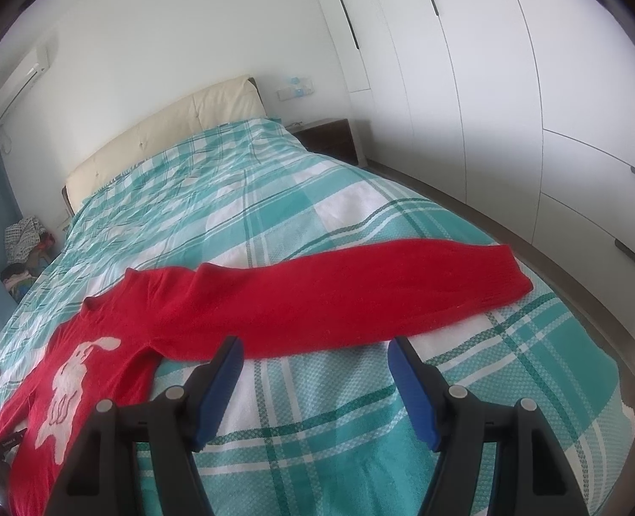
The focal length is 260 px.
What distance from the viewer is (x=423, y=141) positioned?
116.8cm

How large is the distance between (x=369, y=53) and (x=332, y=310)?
1.616m

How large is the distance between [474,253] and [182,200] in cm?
76.4

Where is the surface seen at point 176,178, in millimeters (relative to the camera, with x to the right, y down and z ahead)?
(-712, -413, 1147)

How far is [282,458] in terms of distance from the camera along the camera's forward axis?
12.2cm

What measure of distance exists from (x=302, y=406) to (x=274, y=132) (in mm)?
1379

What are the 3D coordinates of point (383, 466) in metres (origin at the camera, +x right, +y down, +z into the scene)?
(0.036, 0.110, 0.104)

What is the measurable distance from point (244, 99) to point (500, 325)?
175.0 cm

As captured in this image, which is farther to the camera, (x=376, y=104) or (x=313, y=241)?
(x=376, y=104)

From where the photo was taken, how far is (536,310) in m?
0.134

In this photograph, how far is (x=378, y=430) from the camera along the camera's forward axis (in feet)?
0.402

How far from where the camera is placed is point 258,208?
0.398 meters

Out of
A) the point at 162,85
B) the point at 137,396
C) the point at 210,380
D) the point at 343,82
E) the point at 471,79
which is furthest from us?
the point at 343,82

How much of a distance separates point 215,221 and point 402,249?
334 mm

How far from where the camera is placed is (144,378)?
189mm

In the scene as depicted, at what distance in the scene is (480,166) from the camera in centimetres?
85.4

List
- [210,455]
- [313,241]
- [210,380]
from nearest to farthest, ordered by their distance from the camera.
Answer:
[210,380], [210,455], [313,241]

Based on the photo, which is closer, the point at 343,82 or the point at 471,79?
the point at 471,79

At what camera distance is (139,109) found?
1309 millimetres

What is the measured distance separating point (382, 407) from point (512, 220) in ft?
3.246

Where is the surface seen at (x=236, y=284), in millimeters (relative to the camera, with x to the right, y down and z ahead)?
(-83, 27, 262)

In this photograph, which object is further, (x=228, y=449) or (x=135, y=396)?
(x=135, y=396)

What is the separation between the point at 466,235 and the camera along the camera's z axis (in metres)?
0.218
